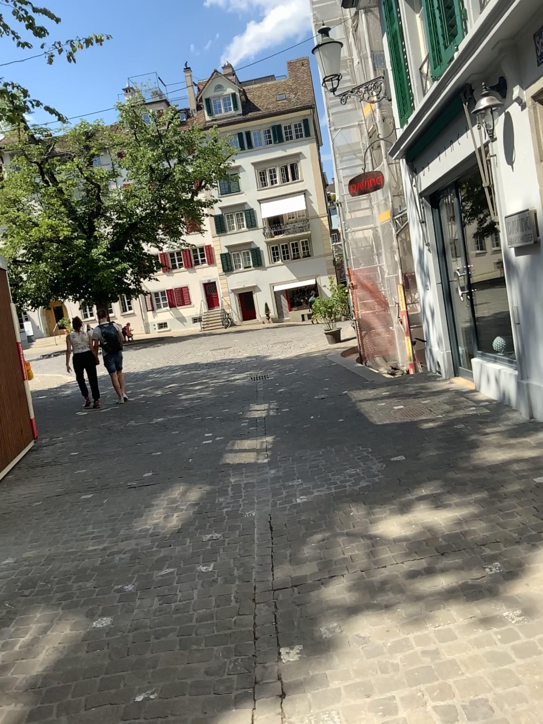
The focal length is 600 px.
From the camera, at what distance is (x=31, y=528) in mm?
4406

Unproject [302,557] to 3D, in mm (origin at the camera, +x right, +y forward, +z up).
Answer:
(166, 3348, -1092)

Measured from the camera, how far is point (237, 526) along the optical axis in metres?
3.98

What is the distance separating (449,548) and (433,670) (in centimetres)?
97

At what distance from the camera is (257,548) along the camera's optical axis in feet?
11.7

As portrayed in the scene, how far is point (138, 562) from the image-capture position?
360cm

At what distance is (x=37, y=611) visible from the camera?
3.17 metres

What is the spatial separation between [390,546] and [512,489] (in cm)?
93

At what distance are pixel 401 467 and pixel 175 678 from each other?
257 cm

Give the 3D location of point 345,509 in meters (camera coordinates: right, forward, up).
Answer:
(0.47, 3.93, -0.97)

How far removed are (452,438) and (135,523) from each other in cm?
261

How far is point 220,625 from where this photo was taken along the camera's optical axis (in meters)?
2.77

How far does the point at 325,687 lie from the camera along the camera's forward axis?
2.20m

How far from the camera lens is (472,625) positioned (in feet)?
7.82

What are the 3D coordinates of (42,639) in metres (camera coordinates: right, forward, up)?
(-1.09, 2.87, -1.33)

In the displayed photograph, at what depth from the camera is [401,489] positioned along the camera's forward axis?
161 inches
